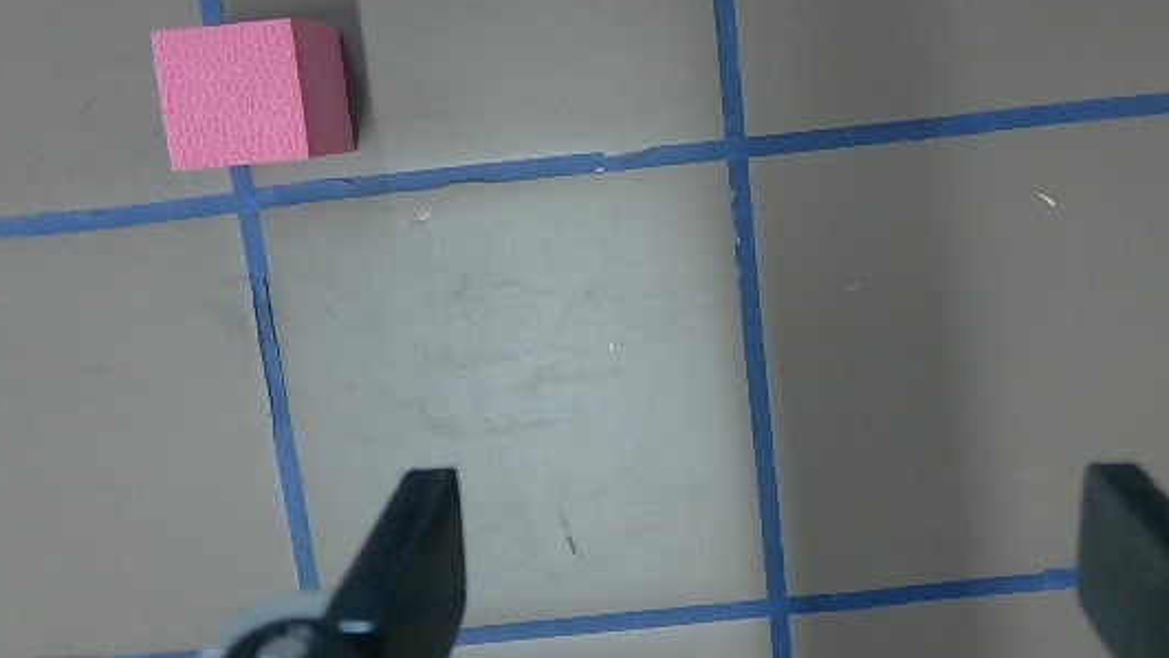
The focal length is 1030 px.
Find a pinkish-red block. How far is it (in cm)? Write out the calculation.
Location: (252, 91)
Edge pixels: (161, 103), (347, 83)
Span in the image = √((347 - 161)² + (103 - 83)²) = 187 px
Real span ≈ 7.9 cm
Distance from the camera = focal length · real span / span in the image = 1030 · 7.9 / 187 = 43.5 cm
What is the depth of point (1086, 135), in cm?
49.2
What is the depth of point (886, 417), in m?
0.516
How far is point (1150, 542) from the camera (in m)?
0.121
